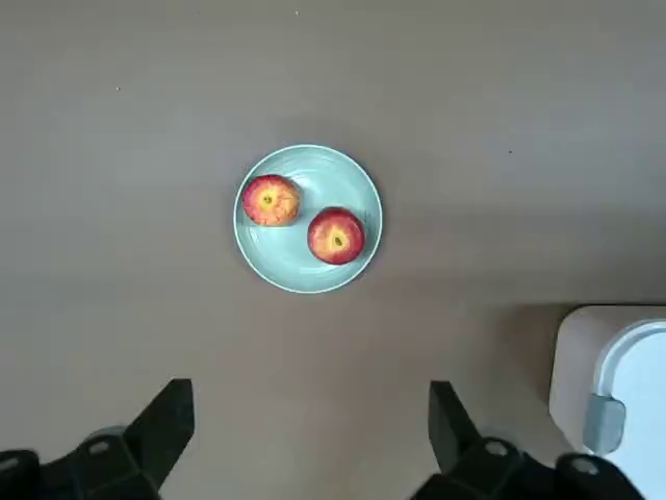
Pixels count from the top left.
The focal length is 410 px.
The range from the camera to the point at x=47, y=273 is 58.5 cm.
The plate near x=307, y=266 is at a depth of 56.9 cm.
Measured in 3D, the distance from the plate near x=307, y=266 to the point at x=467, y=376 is 29.2 cm.
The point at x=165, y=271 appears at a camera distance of 58.3 cm.
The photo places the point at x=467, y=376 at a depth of 60.3 cm.
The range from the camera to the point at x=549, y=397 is 59.6 cm.
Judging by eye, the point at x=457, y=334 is 59.3 cm from the camera.
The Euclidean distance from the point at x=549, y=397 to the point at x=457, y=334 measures 16.9 cm.
